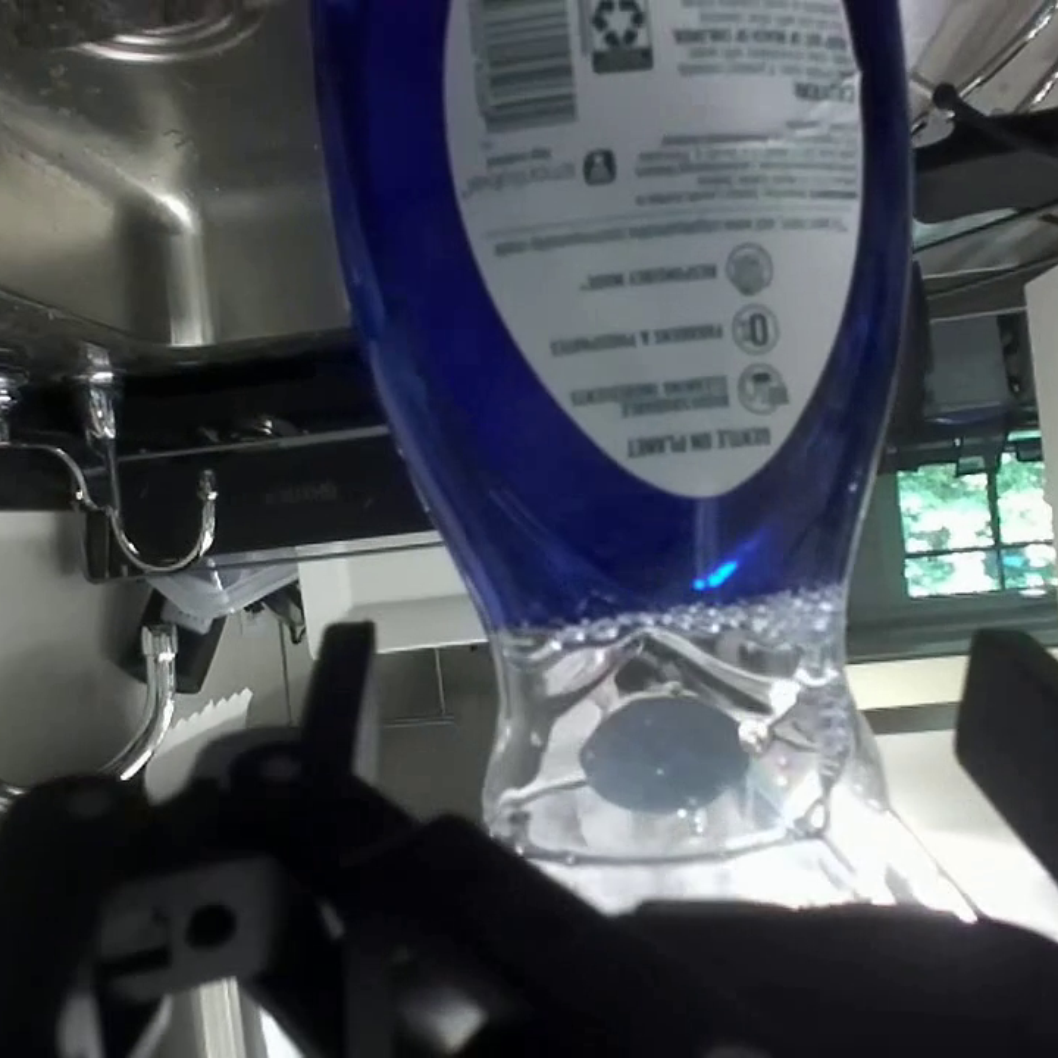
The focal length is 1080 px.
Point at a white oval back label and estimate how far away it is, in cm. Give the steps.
Location: (663, 293)
Edges: (472, 249), (855, 249)
Size in the image = 855 - 472 = 383 px
Actual size ~ 6.7 cm
Depth = focal length * actual size / size in the image = 1080 * 6.7 / 383 = 18.9 cm
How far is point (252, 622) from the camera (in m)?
1.079
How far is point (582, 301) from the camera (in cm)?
17.7
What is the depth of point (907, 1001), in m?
0.086
